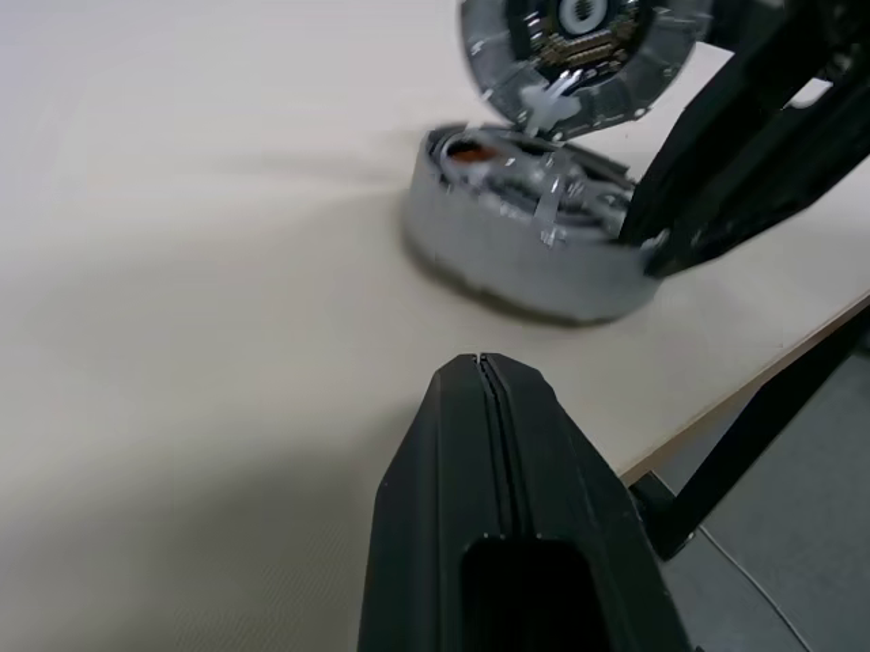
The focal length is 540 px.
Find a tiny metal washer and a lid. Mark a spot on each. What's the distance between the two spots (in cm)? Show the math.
Tiny metal washer: at (514, 209), depth ≈ 14.1 cm
Lid: at (568, 68), depth ≈ 15.8 cm
Difference across the image ≈ 5.1 cm
Depth difference = 15.8 − 14.1 = 1.7 cm
Distance = √(difference across the image² + depth difference²) = √(5.1² + 1.7²) = 5.4 cm
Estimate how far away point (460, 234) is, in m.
0.145
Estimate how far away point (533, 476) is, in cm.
6.2
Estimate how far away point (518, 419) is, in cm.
7.0
